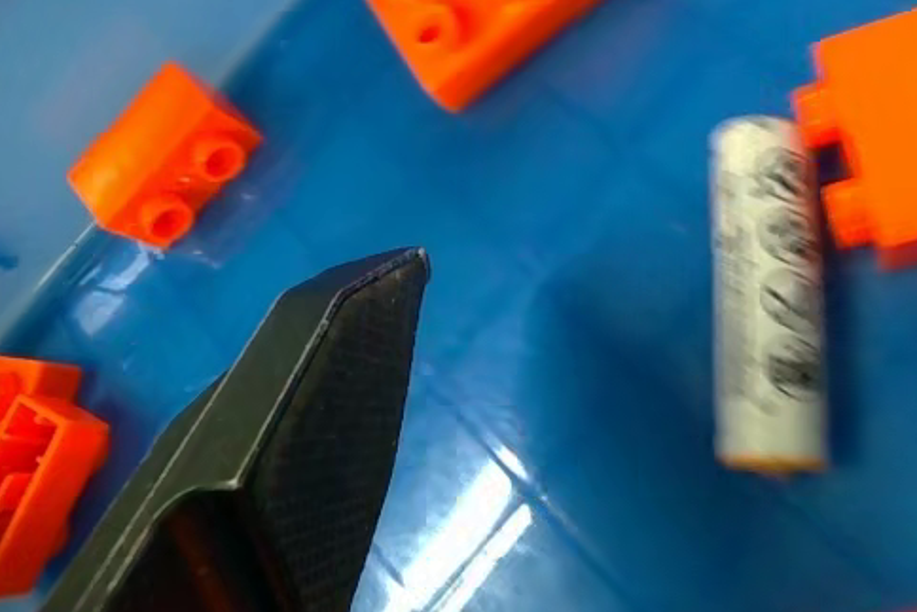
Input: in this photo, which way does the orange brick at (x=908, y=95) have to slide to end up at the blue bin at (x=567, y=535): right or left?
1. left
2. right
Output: 1
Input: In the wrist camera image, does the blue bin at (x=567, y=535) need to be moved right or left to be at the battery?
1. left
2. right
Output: 2
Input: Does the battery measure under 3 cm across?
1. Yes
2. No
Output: 1
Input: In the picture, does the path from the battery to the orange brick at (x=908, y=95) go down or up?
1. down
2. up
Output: 2
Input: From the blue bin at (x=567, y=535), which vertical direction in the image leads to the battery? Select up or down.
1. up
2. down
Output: 1
